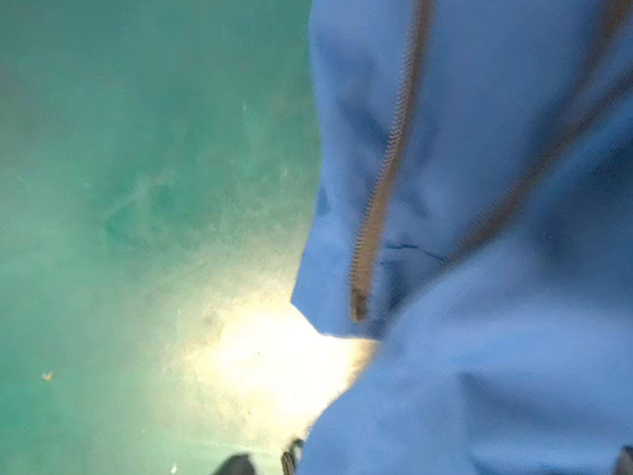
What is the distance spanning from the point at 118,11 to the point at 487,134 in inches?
7.29

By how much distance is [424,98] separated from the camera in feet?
0.537

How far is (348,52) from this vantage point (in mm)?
182

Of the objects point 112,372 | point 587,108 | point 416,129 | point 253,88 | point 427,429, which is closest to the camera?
point 587,108

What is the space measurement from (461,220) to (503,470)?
8.6cm

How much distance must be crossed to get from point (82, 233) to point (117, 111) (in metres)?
0.058

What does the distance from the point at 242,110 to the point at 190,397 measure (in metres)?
0.129

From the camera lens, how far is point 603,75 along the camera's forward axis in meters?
0.138

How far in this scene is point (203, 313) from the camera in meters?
0.250

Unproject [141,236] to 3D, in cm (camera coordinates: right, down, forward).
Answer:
(-7.9, -0.2, 25.7)

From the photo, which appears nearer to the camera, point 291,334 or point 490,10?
point 490,10

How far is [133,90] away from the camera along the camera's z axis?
25.0 cm

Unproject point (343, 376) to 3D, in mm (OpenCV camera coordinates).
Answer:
(15, 58, 229)

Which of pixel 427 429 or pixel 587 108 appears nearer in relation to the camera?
pixel 587 108

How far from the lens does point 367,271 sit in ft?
0.602

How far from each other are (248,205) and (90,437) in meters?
0.138

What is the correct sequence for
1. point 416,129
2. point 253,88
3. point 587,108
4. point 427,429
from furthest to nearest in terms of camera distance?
point 253,88
point 427,429
point 416,129
point 587,108

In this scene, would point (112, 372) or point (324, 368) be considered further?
point (112, 372)

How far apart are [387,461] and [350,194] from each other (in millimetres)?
103

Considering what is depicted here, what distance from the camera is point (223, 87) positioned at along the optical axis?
23.4 centimetres

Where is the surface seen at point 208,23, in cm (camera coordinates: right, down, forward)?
(-4.6, -9.2, 23.3)

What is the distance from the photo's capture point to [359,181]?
0.597 ft

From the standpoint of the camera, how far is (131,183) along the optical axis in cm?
25.5
